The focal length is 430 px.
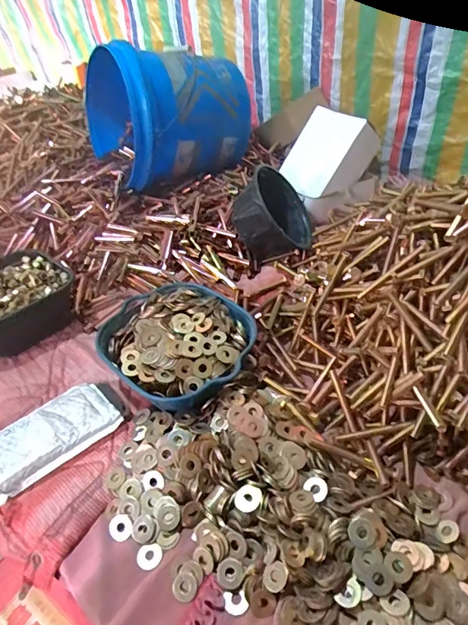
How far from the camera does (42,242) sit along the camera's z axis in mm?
853

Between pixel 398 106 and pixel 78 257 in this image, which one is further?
pixel 398 106

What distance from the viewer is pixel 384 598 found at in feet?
1.257

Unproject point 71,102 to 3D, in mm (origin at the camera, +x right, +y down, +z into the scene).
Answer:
(-433, -558, 1147)

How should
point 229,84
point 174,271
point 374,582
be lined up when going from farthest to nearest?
point 229,84 > point 174,271 > point 374,582

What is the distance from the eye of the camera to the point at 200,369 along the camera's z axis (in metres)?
0.528

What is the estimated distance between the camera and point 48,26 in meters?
1.659

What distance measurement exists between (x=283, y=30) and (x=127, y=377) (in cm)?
93.5

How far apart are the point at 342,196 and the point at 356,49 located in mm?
348

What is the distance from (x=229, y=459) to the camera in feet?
1.553

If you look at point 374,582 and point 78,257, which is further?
point 78,257

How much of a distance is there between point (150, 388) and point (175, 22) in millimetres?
1175

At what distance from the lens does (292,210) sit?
0.814 m

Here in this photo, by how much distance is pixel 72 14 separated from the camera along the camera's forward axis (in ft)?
5.064

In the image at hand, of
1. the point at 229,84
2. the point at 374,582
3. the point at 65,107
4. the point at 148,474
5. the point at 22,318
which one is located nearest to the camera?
the point at 374,582

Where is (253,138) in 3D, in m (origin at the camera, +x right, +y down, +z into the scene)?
(0.048, -0.435, 1.078)

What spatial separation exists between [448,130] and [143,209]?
66.2 centimetres

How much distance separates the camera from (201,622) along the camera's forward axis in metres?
0.389

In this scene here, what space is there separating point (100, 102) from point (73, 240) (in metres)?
0.322

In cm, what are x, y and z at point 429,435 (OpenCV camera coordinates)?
(22.9, 14.3, 50.5)

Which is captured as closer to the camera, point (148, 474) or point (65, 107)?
point (148, 474)

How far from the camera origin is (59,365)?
614 mm

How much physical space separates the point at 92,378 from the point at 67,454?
0.416 feet
